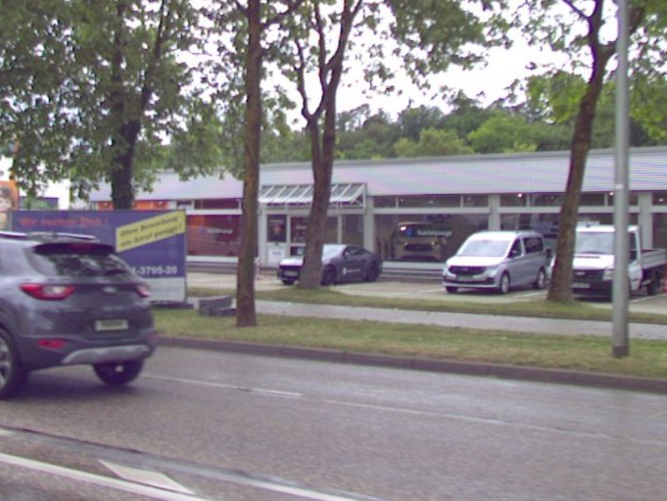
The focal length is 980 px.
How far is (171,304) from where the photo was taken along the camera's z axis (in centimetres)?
801

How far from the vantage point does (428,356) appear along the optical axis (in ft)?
41.8

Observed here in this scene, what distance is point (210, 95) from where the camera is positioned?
27.5 metres

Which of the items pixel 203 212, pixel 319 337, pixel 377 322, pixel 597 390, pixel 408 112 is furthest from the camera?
pixel 203 212

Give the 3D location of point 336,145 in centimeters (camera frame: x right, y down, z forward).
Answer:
(3, -229, 2208)

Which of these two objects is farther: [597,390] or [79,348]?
[597,390]

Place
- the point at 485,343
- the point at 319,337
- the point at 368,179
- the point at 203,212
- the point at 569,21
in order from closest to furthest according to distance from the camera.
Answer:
the point at 485,343
the point at 319,337
the point at 569,21
the point at 368,179
the point at 203,212

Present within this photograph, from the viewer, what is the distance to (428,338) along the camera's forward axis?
14.8 meters

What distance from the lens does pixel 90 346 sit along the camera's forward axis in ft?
25.3

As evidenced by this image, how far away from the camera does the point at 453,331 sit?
15.8m

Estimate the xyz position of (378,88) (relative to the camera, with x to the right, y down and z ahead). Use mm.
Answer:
(1152, -4174, 26238)

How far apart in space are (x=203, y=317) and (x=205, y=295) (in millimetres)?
201

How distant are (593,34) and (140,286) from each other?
16231 millimetres

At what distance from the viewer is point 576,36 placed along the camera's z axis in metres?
22.8

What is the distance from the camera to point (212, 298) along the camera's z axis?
8.34m

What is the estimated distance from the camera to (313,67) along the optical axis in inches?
1063

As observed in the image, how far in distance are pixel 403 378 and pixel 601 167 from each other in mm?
23380

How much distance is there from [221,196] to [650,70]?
2290cm

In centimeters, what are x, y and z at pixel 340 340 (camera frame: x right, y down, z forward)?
(6, 128, 1454)

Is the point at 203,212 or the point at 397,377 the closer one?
the point at 397,377

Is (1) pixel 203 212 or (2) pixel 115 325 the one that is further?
(1) pixel 203 212

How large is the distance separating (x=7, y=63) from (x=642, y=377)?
22.3 meters

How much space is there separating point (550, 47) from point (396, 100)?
502 centimetres
